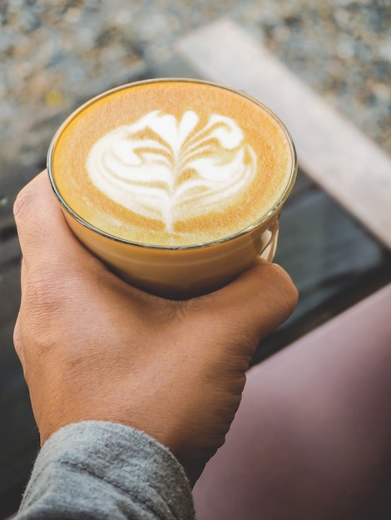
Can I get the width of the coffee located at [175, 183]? Around 9.1 centimeters, I'd say.
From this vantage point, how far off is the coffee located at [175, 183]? Estimated at 32.1 centimeters.
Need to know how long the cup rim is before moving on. Roughly 9.1 centimeters.
